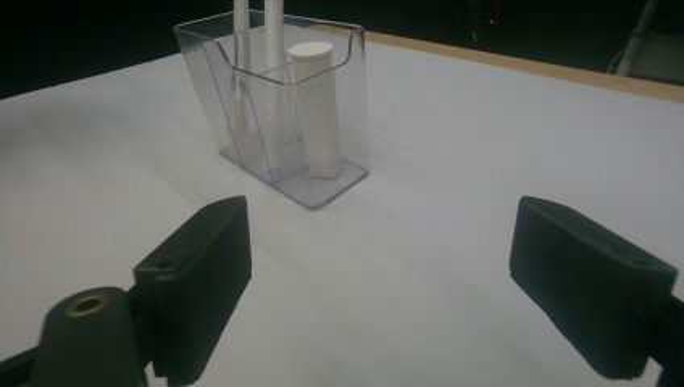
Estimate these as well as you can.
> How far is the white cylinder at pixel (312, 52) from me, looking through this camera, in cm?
20.3 cm
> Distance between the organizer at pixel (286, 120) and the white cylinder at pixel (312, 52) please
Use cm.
4.4 cm
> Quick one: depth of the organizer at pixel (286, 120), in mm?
196 mm
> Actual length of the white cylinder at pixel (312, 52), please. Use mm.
83 mm
